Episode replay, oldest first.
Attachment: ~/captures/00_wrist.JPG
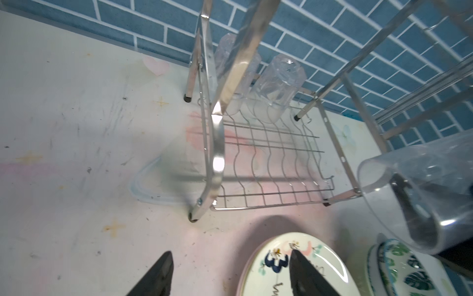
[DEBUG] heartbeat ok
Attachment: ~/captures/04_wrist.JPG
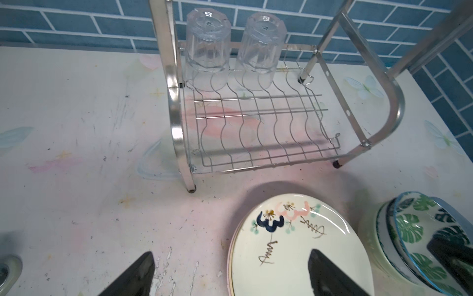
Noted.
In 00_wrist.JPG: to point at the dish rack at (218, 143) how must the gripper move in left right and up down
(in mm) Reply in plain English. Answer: Needs 9 millimeters left and 33 millimeters up to point at the dish rack at (218, 143).
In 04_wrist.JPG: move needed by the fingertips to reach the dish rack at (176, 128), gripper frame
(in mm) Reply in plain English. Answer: Move 53 millimeters left, 39 millimeters up and 106 millimeters forward.
